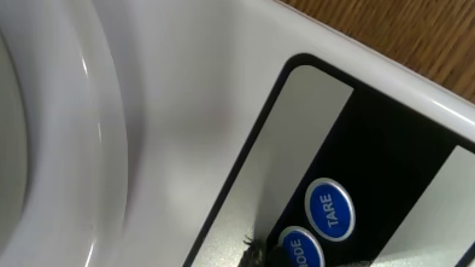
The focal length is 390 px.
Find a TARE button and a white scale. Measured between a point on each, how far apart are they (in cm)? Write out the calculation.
TARE button: pixel (329, 208), depth ≈ 8.9 cm
White scale: pixel (152, 45), depth ≈ 9.3 cm
Difference across the image ≈ 5.6 cm
Depth difference = 9.3 − 8.9 = 0.4 cm
Straight-line distance = √(difference across the image² + depth difference²) = √(5.6² + 0.4²) = 5.6 cm
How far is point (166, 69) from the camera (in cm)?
9.3
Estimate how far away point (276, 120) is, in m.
0.087
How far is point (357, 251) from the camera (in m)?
0.090
